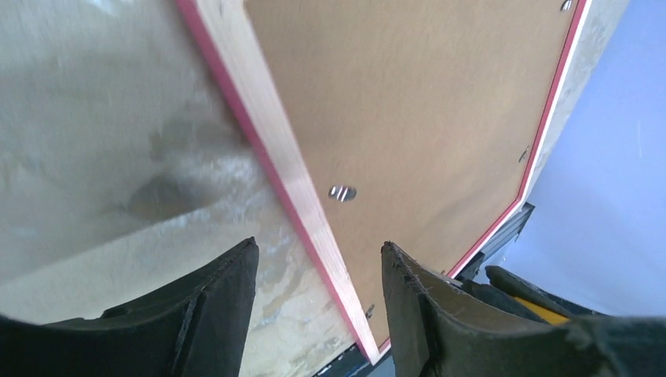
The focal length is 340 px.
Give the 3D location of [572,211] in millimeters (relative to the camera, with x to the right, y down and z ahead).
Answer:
(446, 39, 637)

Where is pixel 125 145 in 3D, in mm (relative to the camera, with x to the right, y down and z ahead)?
(-76, -16, 120)

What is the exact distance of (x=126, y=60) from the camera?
0.107 metres

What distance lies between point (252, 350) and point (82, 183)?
0.179 meters

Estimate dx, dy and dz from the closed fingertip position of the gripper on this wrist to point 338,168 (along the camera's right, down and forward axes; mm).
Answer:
(8, -37, 41)

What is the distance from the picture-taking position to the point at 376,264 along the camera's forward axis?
0.286m

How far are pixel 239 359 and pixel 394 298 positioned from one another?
0.059m

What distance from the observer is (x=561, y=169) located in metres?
0.630

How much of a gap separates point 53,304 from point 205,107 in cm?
9.7

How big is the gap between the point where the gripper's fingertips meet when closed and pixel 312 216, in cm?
4.8

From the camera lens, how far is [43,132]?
10.2 cm

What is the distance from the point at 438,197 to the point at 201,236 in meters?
0.213

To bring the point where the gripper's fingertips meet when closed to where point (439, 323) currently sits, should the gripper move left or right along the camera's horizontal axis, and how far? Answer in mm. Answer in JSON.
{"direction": "right", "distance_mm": 28}

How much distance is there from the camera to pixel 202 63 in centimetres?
12.3

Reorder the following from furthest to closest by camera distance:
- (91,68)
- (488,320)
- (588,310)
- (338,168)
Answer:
(588,310), (338,168), (91,68), (488,320)

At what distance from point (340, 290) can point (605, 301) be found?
640 mm

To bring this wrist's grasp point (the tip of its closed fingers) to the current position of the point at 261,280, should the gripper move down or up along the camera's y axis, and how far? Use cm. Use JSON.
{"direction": "down", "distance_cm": 3.2}

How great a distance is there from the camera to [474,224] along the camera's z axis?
1.420ft

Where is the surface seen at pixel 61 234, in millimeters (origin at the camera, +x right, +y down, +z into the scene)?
(-100, 15, 120)

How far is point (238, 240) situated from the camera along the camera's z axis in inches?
7.11

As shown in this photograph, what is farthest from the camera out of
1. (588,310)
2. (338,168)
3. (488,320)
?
(588,310)

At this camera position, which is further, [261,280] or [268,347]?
[268,347]

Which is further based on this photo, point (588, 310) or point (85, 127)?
point (588, 310)

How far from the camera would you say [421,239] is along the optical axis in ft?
1.087

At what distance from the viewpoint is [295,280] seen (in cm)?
23.8

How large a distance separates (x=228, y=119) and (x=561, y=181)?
2.241ft

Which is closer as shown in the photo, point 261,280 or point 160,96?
point 160,96
